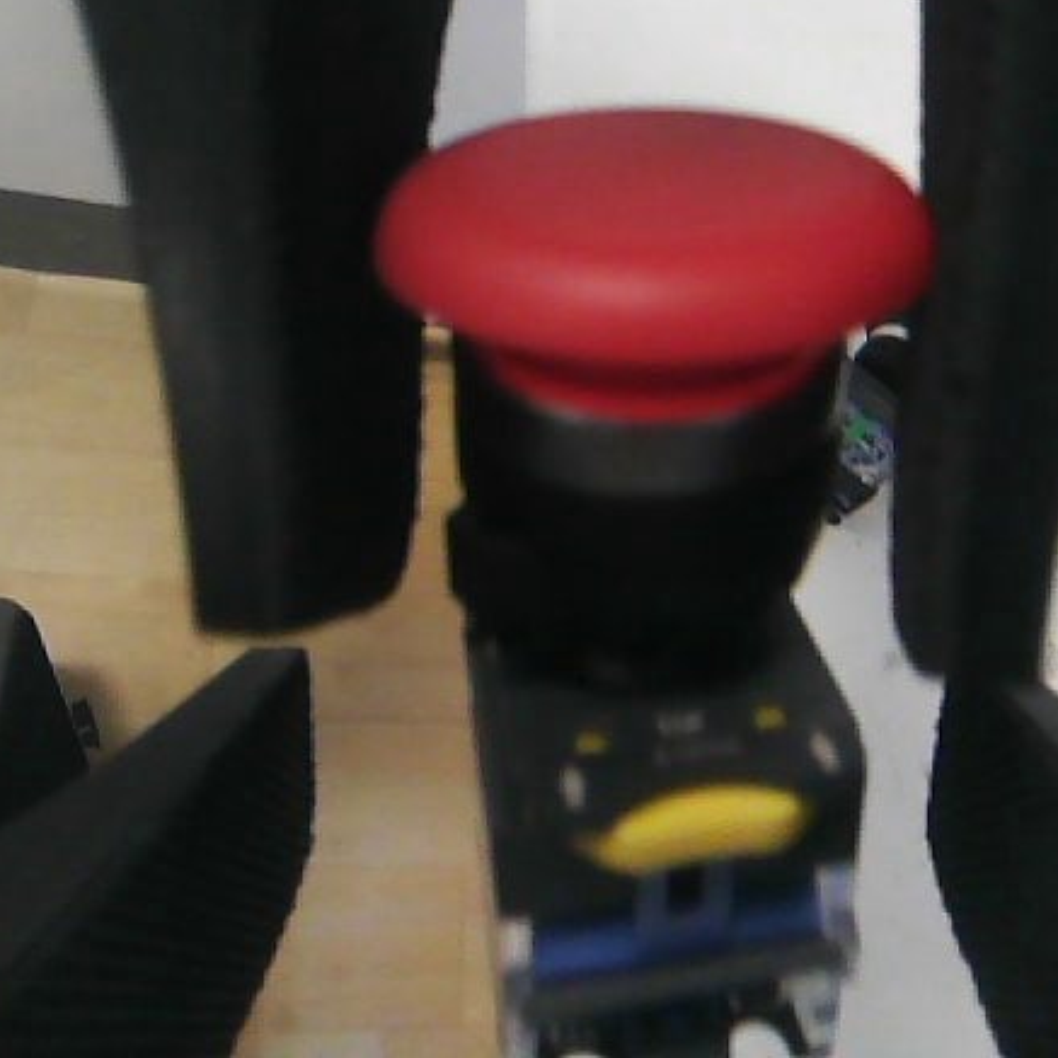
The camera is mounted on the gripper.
Query: Reading the image line by line, starting at the top like a page of text, which of the yellow button at <720, 821> or the red button at <640, 260> comes earlier?
Result: The red button.
Query: If a claw at its widest opening fit the yellow button at <720, 821> with no room to spare, could it pick up the red button at <640, 260>?
Result: No.
